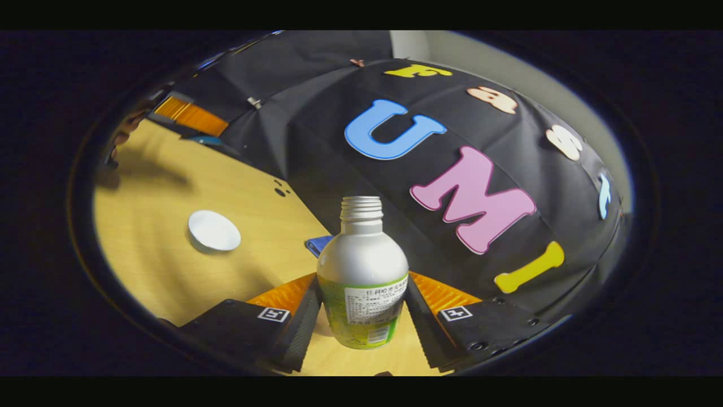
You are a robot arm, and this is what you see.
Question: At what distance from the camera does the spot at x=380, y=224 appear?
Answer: 4.7 inches

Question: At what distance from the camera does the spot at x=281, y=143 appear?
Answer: 23.6 inches

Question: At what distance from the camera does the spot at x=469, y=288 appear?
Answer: 18.0 inches

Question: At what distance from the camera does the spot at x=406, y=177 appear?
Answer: 19.5 inches

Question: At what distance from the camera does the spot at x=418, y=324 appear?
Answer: 3.2 inches

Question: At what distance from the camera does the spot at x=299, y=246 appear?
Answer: 15.3 inches

